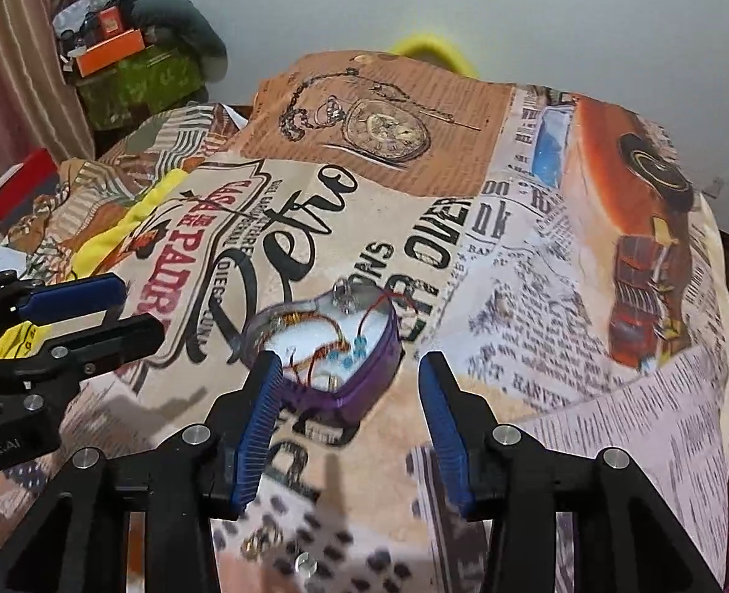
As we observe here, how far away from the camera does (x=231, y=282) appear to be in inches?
12.16

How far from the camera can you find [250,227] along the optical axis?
0.347 meters

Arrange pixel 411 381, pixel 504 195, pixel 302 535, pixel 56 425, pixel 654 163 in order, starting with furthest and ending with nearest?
pixel 654 163, pixel 504 195, pixel 411 381, pixel 302 535, pixel 56 425

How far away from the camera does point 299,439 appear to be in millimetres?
208

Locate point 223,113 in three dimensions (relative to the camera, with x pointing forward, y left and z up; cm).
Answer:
(86.9, 36.8, 47.6)

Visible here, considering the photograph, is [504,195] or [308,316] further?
[504,195]

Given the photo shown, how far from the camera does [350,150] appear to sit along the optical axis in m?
0.473

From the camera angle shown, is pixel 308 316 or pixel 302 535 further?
pixel 308 316

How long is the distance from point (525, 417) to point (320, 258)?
199 millimetres

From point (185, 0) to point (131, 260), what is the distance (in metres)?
1.450

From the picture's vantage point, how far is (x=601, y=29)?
0.809 metres

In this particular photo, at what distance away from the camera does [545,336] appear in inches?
10.31

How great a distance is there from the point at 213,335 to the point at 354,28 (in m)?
1.303

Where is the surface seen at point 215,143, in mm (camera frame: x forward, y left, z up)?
(878, 385, 392)

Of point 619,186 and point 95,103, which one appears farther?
point 95,103

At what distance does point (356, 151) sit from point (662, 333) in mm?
416

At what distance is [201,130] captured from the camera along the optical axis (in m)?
0.881

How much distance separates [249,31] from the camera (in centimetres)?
123.7

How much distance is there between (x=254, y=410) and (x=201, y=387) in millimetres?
194

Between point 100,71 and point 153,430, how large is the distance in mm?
1544

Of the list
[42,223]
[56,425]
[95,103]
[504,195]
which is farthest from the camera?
[95,103]

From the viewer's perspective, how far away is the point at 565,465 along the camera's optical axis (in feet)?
0.235

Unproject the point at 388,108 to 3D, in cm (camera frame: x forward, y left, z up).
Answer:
(53.4, -3.9, 28.6)
